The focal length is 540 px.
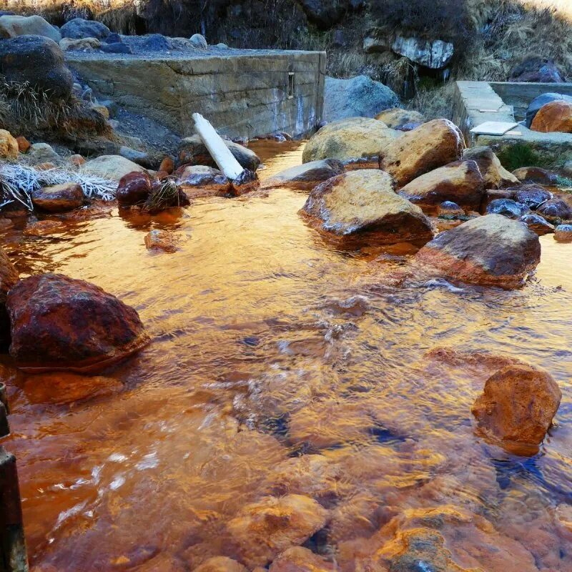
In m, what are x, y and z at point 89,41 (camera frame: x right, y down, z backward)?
(-4.42, -5.50, -12.10)

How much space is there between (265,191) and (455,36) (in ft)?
54.1

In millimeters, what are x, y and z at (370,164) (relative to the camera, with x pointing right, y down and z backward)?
(1372, -1963, -8703)

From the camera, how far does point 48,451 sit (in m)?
2.22

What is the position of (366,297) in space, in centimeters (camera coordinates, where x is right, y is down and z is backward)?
(56, 8, -373)

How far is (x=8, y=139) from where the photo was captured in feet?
22.2

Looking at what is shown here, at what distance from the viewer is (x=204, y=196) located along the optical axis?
6926mm

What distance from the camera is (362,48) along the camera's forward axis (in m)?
20.9

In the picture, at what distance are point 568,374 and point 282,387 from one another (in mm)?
1505

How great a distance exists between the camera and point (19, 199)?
19.8 ft

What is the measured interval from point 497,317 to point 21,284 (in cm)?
290

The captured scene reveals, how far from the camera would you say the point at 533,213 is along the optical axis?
19.1 ft

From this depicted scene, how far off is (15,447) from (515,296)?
322cm

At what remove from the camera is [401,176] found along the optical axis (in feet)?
23.6

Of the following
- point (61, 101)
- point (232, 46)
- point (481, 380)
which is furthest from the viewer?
point (232, 46)

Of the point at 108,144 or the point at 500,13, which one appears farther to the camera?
the point at 500,13

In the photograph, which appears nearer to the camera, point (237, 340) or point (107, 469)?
point (107, 469)

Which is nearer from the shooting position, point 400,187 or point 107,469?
point 107,469

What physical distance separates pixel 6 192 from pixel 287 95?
30.7ft

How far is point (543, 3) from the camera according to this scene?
2120 centimetres

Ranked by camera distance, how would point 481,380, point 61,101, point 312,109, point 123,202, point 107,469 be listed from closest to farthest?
point 107,469, point 481,380, point 123,202, point 61,101, point 312,109

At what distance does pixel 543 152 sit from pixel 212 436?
713cm

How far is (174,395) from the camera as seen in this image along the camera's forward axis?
8.70 ft
